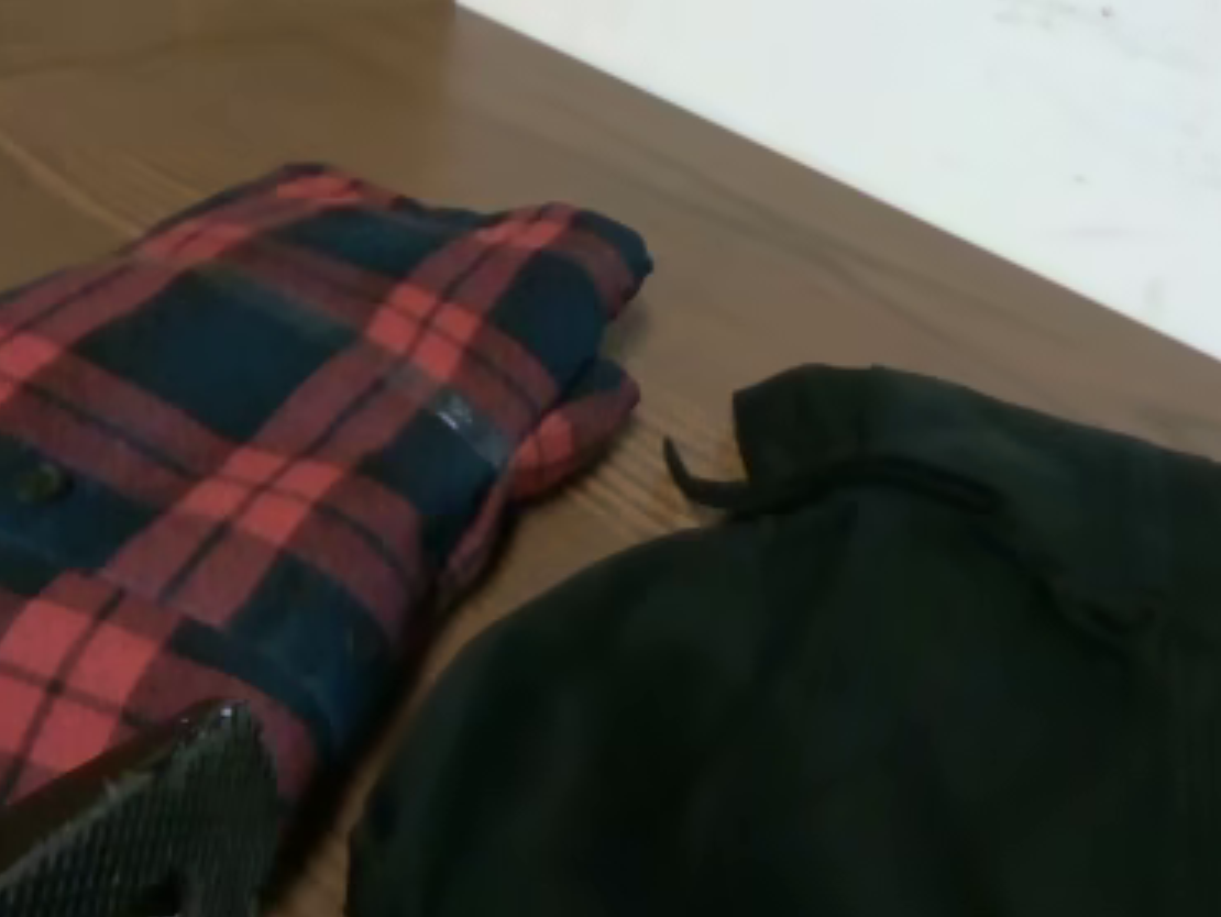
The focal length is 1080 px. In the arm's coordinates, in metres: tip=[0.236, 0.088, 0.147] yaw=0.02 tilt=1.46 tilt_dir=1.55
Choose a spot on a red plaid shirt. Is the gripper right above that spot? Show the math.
Red plaid shirt: pixel (140, 503)
Spot straight below the gripper: below the picture
Offset right in the picture ≈ -0.110 m
Offset up in the picture ≈ 0.122 m
Picture right, in the arm's axes = (cos(yaw), sin(yaw)) = (cos(0.02), sin(0.02)) = (1.000, 0.020)
Picture up, in the arm's axes = (-sin(yaw), cos(yaw)) = (-0.020, 1.000)
Move = offset right × picture right + offset up × picture up = -0.110 × (1.000, 0.020) + 0.122 × (-0.020, 1.000) = (-0.112, 0.120) m
New position = tip + move = (0.236, 0.088) + (-0.112, 0.120) = (0.124, 0.208) m
Distance to move = √((-0.112)² + 0.120²) = 0.164 m
Lined up (within 0.02 m)? 0.164 ≥ 0.02, so no
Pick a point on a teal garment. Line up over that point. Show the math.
Teal garment: pixel (889, 727)
Spot straight below the gripper: below the picture
Offset right in the picture ≈ 0.067 m
Offset up in the picture ≈ 0.104 m
Picture right, in the arm's axes = (cos(yaw), sin(yaw)) = (cos(0.02), sin(0.02)) = (1.000, 0.020)
Picture up, in the arm's axes = (-sin(yaw), cos(yaw)) = (-0.020, 1.000)
Move = offset right × picture right + offset up × picture up = 0.067 × (1.000, 0.020) + 0.104 × (-0.020, 1.000) = (0.065, 0.105) m
New position = tip + move = (0.236, 0.088) + (0.065, 0.105) = (0.301, 0.193) m
Distance to move = √(0.065² + 0.105²) = 0.123 m
Lined up already (within 0.02 m)? 0.123 ≥ 0.02, so no
